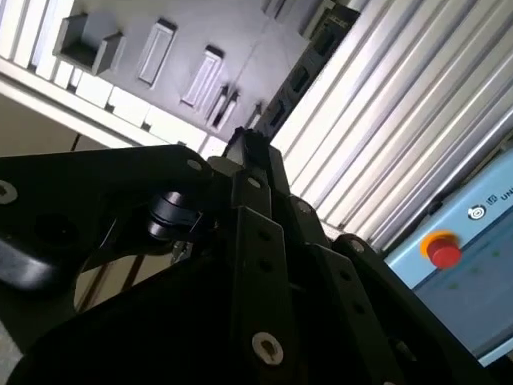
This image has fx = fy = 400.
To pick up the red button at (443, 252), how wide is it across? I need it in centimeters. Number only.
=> 2.9
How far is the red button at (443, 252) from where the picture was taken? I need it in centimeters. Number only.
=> 38.0
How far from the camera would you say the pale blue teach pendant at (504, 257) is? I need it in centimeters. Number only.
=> 41.2
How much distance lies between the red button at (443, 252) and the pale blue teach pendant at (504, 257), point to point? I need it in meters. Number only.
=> 0.088
